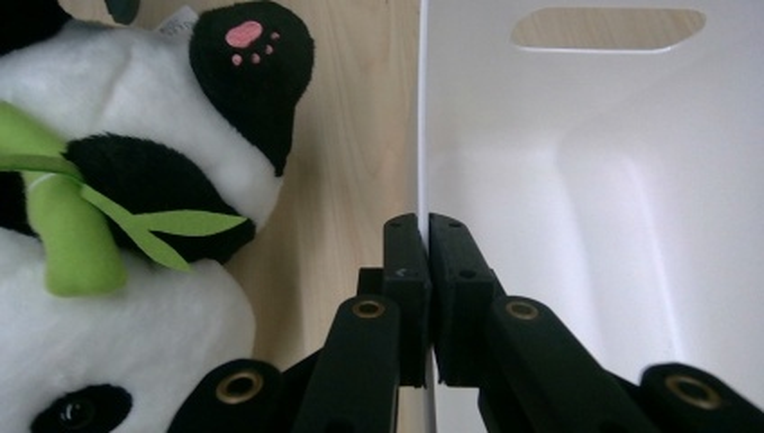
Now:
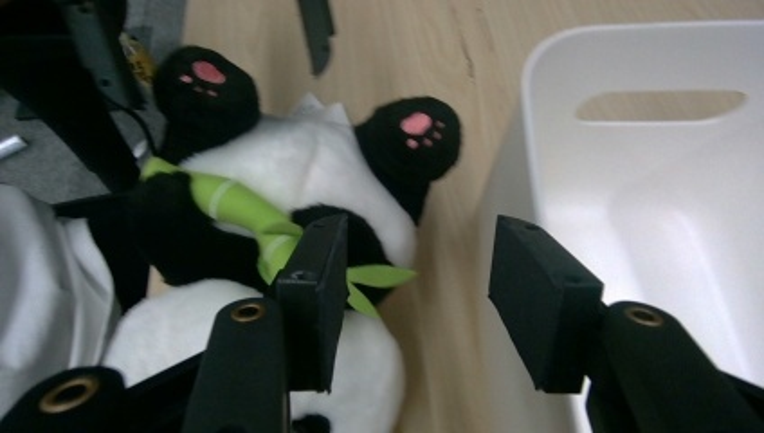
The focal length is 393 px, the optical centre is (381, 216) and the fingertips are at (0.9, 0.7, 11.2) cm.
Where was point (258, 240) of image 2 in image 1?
[23, 176]
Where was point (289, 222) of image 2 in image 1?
[56, 156]
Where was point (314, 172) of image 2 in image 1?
[118, 94]
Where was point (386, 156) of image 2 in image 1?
[208, 75]
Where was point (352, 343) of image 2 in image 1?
[155, 301]
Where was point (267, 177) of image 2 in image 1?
[51, 99]
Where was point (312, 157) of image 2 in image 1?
[118, 76]
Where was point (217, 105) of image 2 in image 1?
out of view
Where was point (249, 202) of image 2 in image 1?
[15, 129]
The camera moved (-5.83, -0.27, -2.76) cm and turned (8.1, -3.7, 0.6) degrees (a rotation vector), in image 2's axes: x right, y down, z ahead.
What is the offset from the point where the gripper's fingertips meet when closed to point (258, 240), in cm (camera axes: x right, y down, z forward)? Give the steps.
In image 1: (23, 176)
Lens distortion: small
Without the rotation = (23, 176) rotated by (-8.1, 3.7, -0.6) degrees = (68, 236)
Disparity in x = 68 - 258 = -190 px
Pixels from centre = 68 - 381 = -313 px
Depth = (focal length × move right - pixels from centre × move ahead) / disparity = (393 × (-5.83) - (-313) × (-2.76)) / (-190) = (-2291.19 - 863.88) / (-190) = -3155.07 / (-190) = 16.6 cm
Right of the camera = (x - centre x) × depth / focal length = (258 - 381) × 16.6 / 393 = -5.2 cm
Down from the camera = (y - centre y) × depth / focal length = (240 - 216) × 16.6 / 393 = 1.0 cm
Offset = (right, down, depth) - fingertips = (-5.2, 1.0, 16.6) - (0.9, 0.7, 11.2) = (-6.1, 0.3, 5.4) cm
Between the fingers? no
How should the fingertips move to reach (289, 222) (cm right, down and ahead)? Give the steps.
In image 1: (56, 156)
Lens distortion: small
Without the rotation = (56, 156) rotated by (-8.1, 3.7, -0.6) degrees = (99, 217)
Disparity in x = 99 - 289 = -190 px
Pixels from centre = 99 - 381 = -282 px
Depth = (focal length × move right - pixels from centre × move ahead) / disparity = (393 × (-5.83) - (-282) × (-2.76)) / (-190) = (-2291.19 - 778.32) / (-190) = -3069.51 / (-190) = 16.2 cm
Right of the camera = (x - centre x) × depth / focal length = (289 - 381) × 16.2 / 393 = -3.8 cm
Down from the camera = (y - centre y) × depth / focal length = (222 - 216) × 16.2 / 393 = 0.2 cm
Offset = (right, down, depth) - fingertips = (-3.8, 0.2, 16.2) - (0.9, 0.7, 11.2) = (-4.7, -0.5, 5.0) cm
Between the fingers? no
